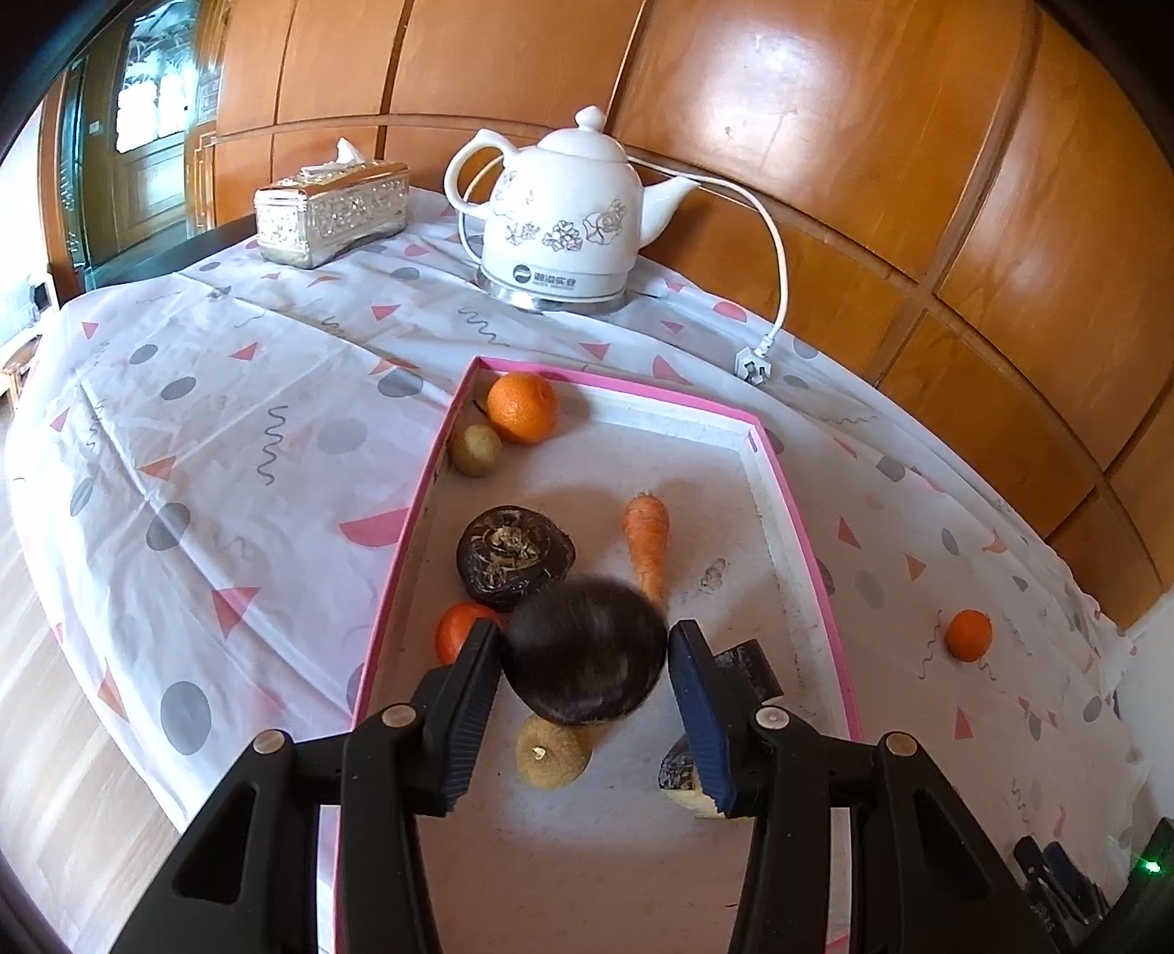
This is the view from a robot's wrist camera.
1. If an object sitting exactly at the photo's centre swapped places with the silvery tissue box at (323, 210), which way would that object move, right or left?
left
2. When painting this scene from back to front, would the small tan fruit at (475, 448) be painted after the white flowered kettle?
yes
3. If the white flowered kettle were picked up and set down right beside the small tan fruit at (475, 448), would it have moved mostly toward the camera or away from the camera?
toward the camera
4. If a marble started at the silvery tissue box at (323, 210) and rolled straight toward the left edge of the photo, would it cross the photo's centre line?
no
